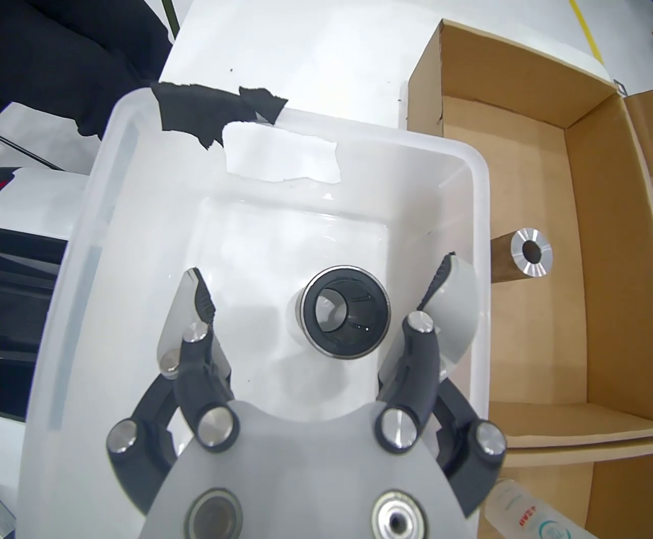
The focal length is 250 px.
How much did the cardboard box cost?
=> The photo can't show what the cardboard box cost.
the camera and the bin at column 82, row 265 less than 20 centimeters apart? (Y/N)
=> Y
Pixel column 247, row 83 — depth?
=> around 23.6 centimeters
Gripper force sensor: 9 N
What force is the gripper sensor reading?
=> 9 N
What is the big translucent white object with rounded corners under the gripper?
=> It is a plastic bin.
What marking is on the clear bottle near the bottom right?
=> Red lettering and a teal circular design
